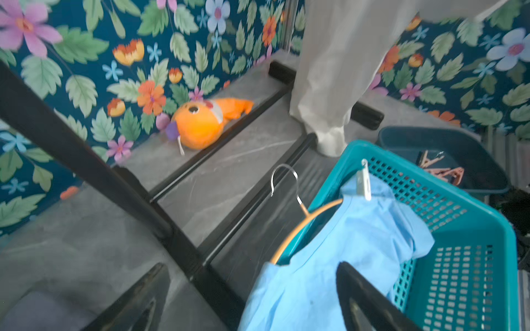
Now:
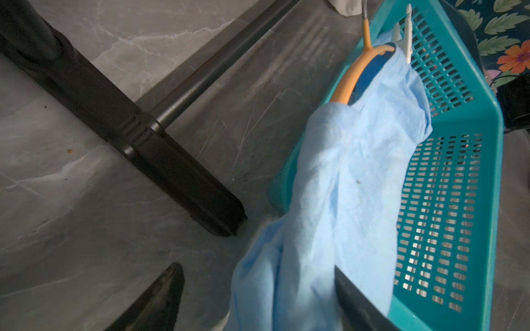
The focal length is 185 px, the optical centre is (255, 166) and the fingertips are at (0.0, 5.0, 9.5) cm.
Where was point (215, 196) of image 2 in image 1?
[232, 308]
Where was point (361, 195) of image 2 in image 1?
[311, 313]
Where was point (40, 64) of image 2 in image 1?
[164, 239]
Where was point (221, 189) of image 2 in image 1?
[236, 303]
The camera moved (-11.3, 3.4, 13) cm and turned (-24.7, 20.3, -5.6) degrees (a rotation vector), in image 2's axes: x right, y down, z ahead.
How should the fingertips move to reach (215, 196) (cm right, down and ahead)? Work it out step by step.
Match in image 1: (232, 308)
Lens distortion: small
Without the rotation = (232, 308) rotated by (24.7, -20.3, 5.6) degrees = (161, 211)
Shift in x = 161 − 215 = -54 px
Pixels from centre = 161 − 255 = -94 px
Depth = (focal length × move right − pixels from centre × move ahead) / shift = (185 × (-11.3) − (-94) × 13) / (-54) = (-2090.5 − (-1222)) / (-54) = -868.5 / (-54) = 16.1 cm
Right of the camera ≈ -3.5 cm
Down from the camera ≈ 2.4 cm
Offset = (right, down, depth) − fingertips = (-3.5, 2.4, 16.1) − (0.0, 5.0, 9.5) = (-3.5, -2.6, 6.6) cm
Between the fingers? no
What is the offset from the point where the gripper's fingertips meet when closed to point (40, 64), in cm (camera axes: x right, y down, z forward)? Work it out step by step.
Match in image 1: (164, 239)
Lens distortion: small, but non-square pixels can throw off triangulation
Depth ≈ 12.7 cm
Right of the camera ≈ -14.8 cm
Down from the camera ≈ -6.7 cm
Offset = (right, down, depth) − fingertips = (-14.8, -6.7, 12.7) − (0.0, 5.0, 9.5) = (-14.8, -11.7, 3.2) cm
Between the fingers? no
